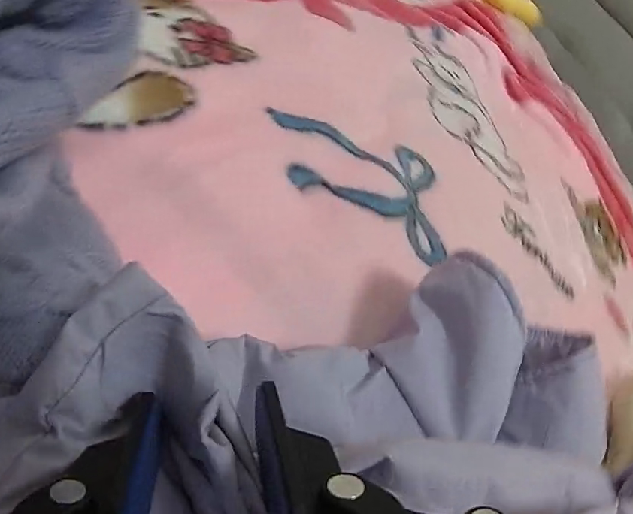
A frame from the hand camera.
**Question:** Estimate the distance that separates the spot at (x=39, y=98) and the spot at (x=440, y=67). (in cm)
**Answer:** approx. 67.1 centimeters

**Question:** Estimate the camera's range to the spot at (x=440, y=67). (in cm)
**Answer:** approx. 66.7 centimeters

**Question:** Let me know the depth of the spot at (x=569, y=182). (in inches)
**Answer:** approx. 30.5 inches

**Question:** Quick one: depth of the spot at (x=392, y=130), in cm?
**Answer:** approx. 44.3 centimeters

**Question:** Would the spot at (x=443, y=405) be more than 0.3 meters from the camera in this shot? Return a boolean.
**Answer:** false

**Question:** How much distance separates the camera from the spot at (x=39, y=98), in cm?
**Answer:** approx. 10.8 centimeters

